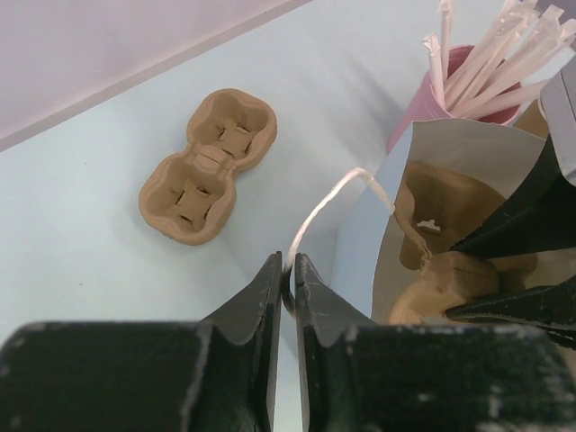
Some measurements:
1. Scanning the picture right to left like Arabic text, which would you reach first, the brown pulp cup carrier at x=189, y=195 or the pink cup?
the pink cup
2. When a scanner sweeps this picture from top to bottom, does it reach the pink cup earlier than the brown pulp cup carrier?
yes
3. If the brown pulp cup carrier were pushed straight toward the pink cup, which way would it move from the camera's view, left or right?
right
